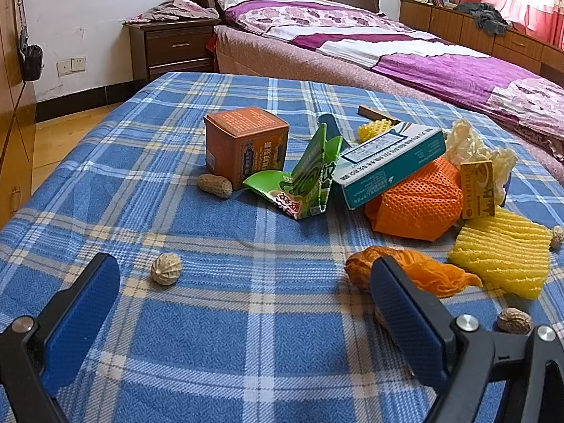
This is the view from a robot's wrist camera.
Operator: Would a robot be mistaken if it reported that the torn green wrapper appears right of the tan peanut shell in the camera image?
Robot: no
Operator: Suppose a robot drags the tan peanut shell a little to the left. Relative to the image, is that toward the centre or away from the centre?
Robot: away from the centre
Operator: Before grasping, the arm should get the teal-and-white carton at pixel x=390, y=159 into the image centre. Should the camera yaw left or right?
Robot: right
Operator: Would the torn green wrapper need a longer hook than the crumpled orange paper wad to pull it in to the camera?
Robot: yes
Operator: Sharing only one half of the picture, right or left, which half would mostly show the teal-and-white carton at pixel x=390, y=159?
Robot: right
Operator: A rope from the camera is just long enough to reach the torn green wrapper. Would it reach the crumpled orange paper wad too?
Robot: yes
